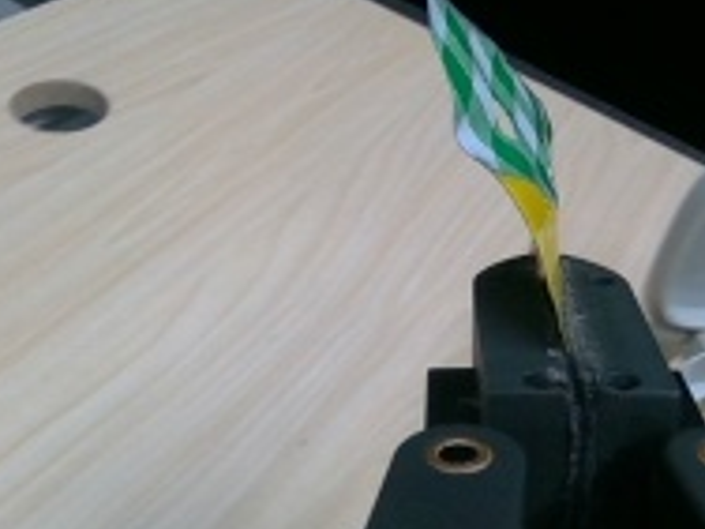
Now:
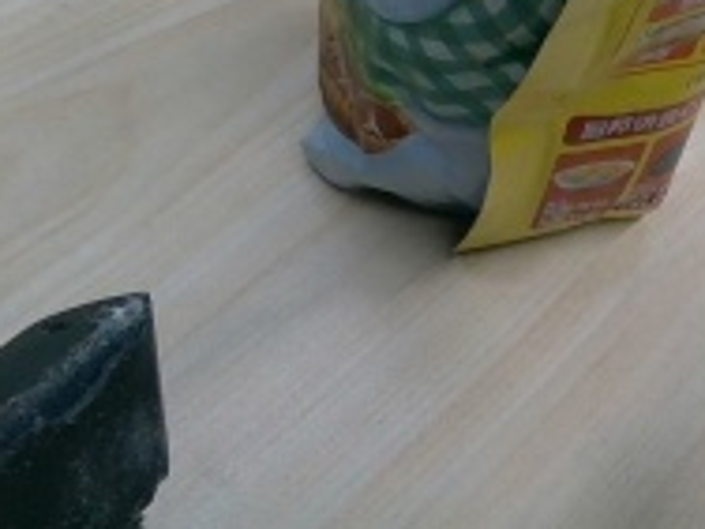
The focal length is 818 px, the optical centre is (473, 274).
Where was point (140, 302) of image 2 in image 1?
on the gripper
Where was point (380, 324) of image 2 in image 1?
out of view
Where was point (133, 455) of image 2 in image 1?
on the gripper
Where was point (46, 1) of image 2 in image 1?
out of view
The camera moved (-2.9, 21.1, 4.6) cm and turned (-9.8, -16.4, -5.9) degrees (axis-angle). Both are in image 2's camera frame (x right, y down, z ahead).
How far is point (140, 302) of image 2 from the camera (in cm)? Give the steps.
Match in image 1: it moves with the camera, so can't triangulate
Depth by eye: about 8.8 cm
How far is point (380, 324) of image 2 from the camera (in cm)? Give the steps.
Match in image 1: out of view, so can't triangulate
Depth by eye: about 16.2 cm
